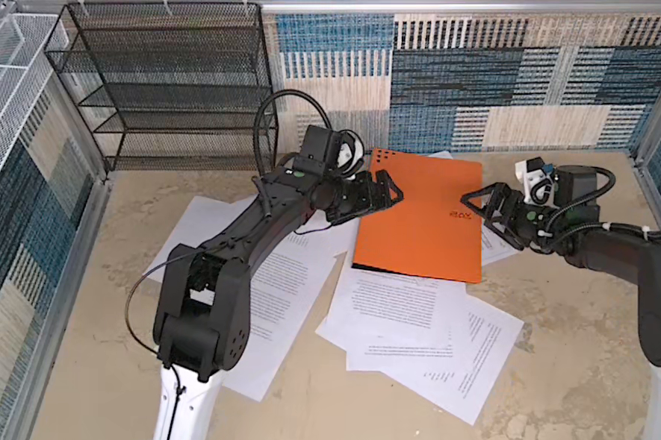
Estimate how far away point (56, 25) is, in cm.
90.6
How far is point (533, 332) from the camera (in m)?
0.97
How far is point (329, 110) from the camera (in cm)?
118.1
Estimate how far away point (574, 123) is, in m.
1.22
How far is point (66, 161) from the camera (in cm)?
114.3
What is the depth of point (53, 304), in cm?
107.5
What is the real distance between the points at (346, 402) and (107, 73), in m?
0.76
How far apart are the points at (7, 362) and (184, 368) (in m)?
0.50
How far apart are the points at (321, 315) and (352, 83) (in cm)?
46.2
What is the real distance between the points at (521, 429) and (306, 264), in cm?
46.1
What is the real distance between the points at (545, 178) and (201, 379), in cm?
64.8
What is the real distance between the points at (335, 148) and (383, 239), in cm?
28.2
